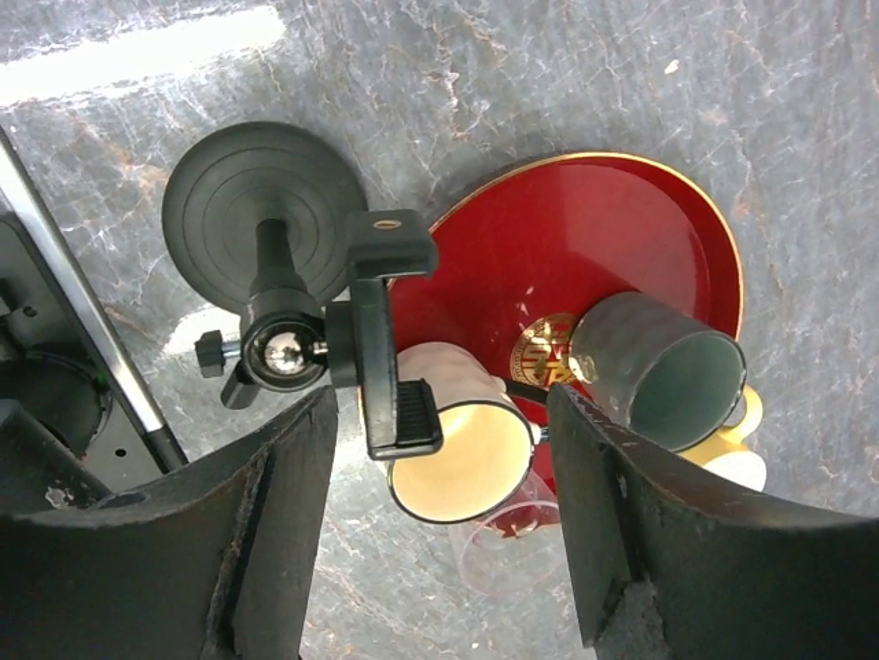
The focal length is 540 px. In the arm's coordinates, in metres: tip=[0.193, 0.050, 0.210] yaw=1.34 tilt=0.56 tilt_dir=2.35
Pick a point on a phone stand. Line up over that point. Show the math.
Phone stand: at (282, 255)
Going straight down, the gripper lands at: (342, 239)
Offset right in the picture: about -0.036 m
Offset up in the picture: about 0.013 m (measured in the arm's xy plane; from this camera angle, the point appears below the landing spot)
Picture right, in the arm's axes = (cos(yaw), sin(yaw)) = (cos(1.34), sin(1.34)) = (0.229, 0.973)
Picture up, in the arm's axes = (-sin(yaw), cos(yaw)) = (-0.973, 0.229)
Move = offset right * picture right + offset up * picture up = -0.036 * (0.229, 0.973) + 0.013 * (-0.973, 0.229) = (-0.021, -0.032) m
New position = tip + move = (0.193, 0.050) + (-0.021, -0.032) = (0.172, 0.018) m
Length of the move = sqrt((-0.021)^2 + (-0.032)^2) = 0.038 m
Lined up to begin with (within 0.02 m)? 0.038 >= 0.02, so no
